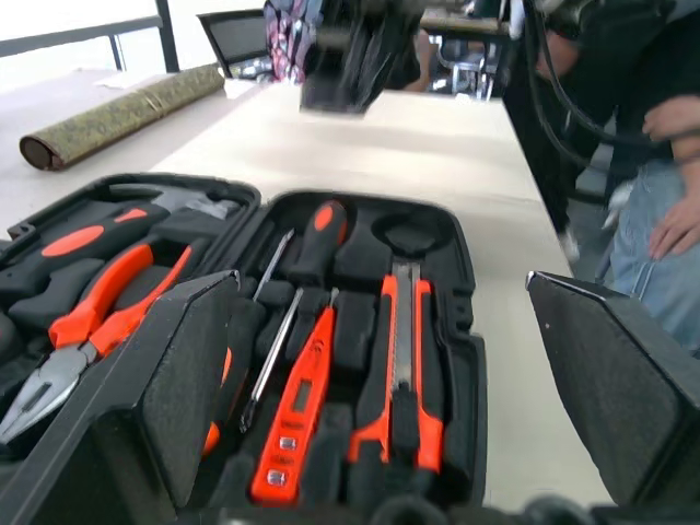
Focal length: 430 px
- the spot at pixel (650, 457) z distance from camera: 6 cm.
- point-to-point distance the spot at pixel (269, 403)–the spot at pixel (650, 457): 16 cm.
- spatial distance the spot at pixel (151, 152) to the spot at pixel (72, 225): 21 cm.
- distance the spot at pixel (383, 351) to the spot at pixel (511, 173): 31 cm.
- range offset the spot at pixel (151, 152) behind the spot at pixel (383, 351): 27 cm.
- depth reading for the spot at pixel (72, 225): 30 cm.
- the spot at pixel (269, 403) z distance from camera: 19 cm.
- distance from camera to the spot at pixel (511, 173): 45 cm.
